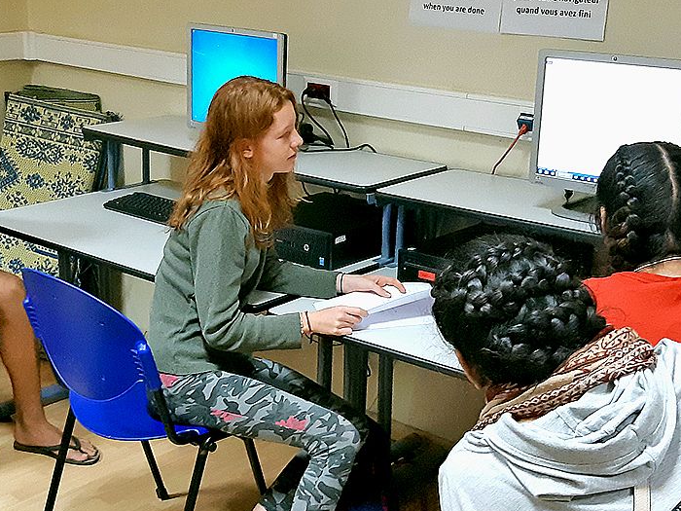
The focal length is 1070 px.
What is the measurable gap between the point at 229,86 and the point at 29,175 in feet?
6.24

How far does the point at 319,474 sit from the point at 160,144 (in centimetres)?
140

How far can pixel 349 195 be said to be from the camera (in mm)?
3214

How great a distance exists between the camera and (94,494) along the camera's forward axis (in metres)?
2.89

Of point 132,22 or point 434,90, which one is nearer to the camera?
point 434,90

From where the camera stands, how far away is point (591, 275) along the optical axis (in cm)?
277

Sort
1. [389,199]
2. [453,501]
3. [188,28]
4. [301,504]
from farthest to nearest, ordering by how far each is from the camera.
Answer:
[188,28] > [389,199] > [301,504] > [453,501]

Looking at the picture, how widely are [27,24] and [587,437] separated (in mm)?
3588

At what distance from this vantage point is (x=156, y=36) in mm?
3772

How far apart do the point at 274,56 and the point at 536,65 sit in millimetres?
730

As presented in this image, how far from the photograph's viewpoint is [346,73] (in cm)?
330

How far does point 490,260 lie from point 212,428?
1.19m

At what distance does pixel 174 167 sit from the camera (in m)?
3.84

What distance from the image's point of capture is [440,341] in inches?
92.2

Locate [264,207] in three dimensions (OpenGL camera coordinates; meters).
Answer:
(-0.17, 0.10, -2.34)

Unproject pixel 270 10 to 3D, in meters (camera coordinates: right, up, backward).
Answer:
(-0.22, 0.78, -3.43)

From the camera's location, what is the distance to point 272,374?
99.4 inches

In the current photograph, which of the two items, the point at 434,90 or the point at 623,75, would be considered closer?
the point at 623,75

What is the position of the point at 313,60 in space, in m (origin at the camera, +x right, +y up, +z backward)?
(-0.09, 0.61, -3.37)

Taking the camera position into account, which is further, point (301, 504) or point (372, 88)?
point (372, 88)

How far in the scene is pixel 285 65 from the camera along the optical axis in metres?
3.04

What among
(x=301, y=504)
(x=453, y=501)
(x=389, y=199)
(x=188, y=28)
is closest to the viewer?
(x=453, y=501)

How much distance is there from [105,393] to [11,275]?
93 cm
